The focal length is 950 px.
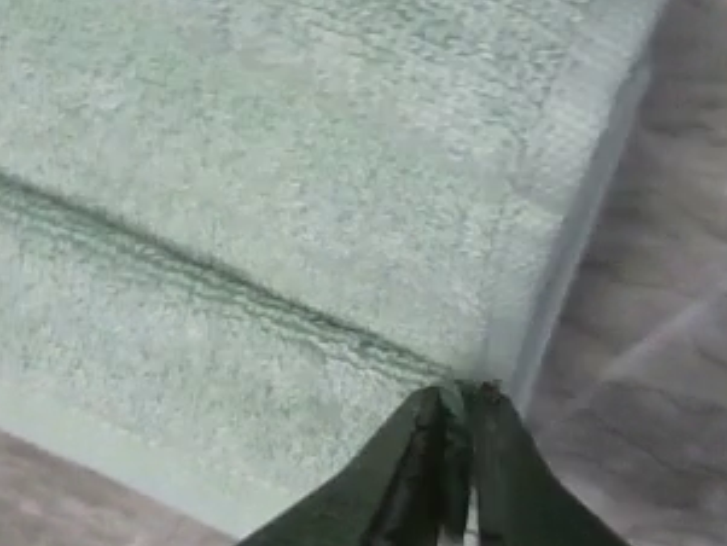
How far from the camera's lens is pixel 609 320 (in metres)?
0.147

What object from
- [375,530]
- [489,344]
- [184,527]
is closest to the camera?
[375,530]

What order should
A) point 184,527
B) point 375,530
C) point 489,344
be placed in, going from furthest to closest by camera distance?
point 184,527, point 489,344, point 375,530

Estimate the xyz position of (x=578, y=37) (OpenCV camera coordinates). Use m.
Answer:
(0.029, -0.032, 0.125)

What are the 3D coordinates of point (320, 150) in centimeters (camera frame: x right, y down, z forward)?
(-0.6, -1.8, 14.5)

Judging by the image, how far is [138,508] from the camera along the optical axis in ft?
0.656

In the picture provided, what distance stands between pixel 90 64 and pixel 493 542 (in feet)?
0.340

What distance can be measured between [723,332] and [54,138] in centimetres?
11.1

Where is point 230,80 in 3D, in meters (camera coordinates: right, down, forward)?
(-0.019, -0.029, 0.146)

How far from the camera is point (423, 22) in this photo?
5.19 inches

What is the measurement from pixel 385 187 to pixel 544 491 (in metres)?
0.059

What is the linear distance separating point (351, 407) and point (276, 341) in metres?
0.016

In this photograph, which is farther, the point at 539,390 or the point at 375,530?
the point at 539,390

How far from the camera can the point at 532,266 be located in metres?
0.138

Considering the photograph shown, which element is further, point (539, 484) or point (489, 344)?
point (489, 344)

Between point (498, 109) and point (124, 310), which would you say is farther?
point (124, 310)

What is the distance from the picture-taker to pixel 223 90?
0.484 ft

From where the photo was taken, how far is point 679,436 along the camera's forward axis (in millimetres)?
150

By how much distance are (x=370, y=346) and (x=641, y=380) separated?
0.044 meters

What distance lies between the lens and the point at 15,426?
18.7 centimetres

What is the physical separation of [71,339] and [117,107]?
0.041 m

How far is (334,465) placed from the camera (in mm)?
160

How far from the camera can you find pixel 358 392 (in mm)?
154
